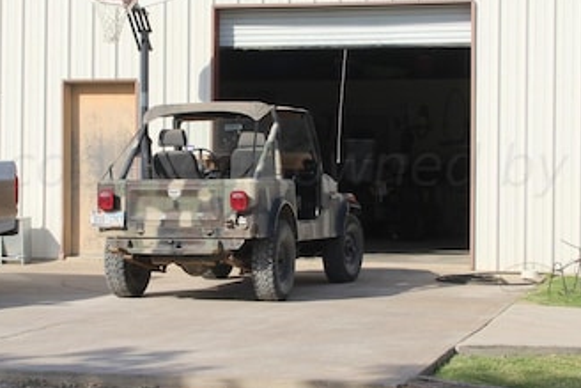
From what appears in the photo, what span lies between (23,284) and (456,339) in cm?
660

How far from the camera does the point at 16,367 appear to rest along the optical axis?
25.6ft

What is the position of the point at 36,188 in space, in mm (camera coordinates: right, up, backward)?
(-3788, 78, -16753)

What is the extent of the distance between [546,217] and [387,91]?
13.1 meters

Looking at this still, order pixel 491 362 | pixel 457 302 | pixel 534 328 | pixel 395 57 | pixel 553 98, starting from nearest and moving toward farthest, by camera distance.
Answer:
pixel 491 362 → pixel 534 328 → pixel 457 302 → pixel 553 98 → pixel 395 57

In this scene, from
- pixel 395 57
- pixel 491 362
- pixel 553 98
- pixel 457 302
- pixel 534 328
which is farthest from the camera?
pixel 395 57

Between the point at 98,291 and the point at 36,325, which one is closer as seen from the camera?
the point at 36,325

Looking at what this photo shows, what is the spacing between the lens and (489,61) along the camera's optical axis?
49.8 ft

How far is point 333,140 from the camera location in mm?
26777

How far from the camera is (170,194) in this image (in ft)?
37.6

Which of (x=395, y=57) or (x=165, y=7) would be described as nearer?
(x=165, y=7)

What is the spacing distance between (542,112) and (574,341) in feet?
20.9

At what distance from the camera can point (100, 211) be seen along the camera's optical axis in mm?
11709

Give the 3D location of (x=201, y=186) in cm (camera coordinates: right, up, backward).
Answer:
(-90, 7, -1133)

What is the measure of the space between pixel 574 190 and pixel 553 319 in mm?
4605

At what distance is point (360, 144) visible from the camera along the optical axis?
26444 millimetres

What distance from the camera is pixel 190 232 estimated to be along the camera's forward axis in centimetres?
1142

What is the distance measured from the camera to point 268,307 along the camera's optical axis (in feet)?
37.5

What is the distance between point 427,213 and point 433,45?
34.3ft

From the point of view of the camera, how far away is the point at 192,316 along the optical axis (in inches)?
423

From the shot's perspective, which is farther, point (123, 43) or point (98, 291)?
point (123, 43)

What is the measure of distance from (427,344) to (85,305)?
13.8 feet

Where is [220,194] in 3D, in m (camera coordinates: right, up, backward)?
(-0.70, 0.00, -11.29)
